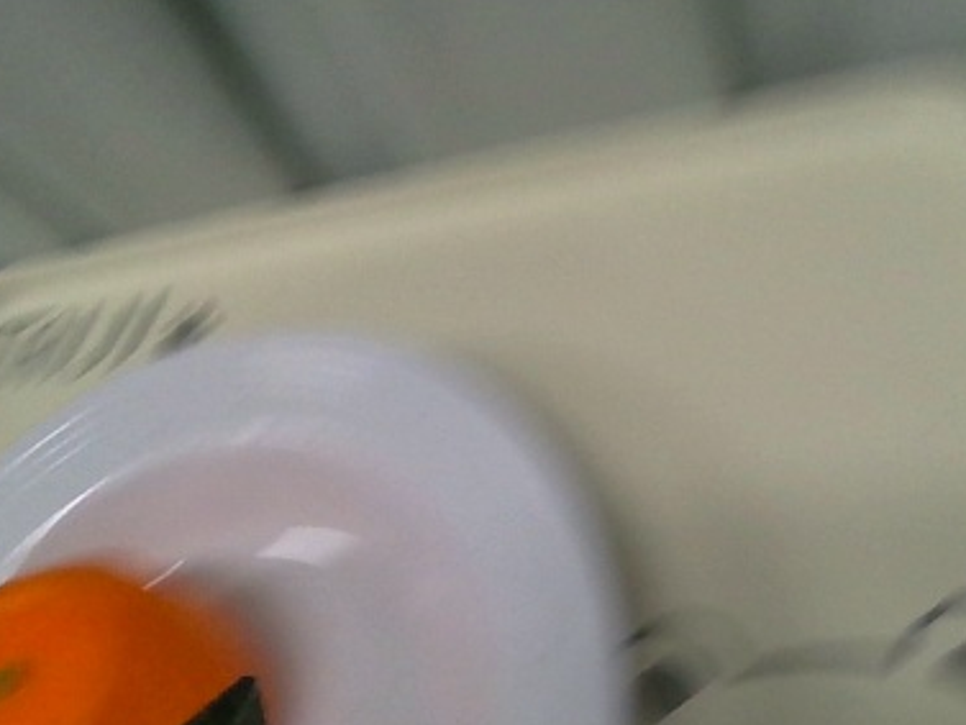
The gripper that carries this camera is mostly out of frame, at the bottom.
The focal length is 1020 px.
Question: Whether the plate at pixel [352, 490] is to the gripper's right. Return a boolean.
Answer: false

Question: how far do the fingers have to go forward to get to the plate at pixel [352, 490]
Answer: 15.3 cm

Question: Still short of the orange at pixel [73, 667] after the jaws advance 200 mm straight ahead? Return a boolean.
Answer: false

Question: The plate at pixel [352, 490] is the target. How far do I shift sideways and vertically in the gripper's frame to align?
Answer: 5.7 cm left; 6.7 cm down

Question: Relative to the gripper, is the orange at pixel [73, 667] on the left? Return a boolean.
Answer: true

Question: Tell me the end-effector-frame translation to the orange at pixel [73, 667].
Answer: 10.3 cm left; 6.7 cm down; 8.3 cm forward

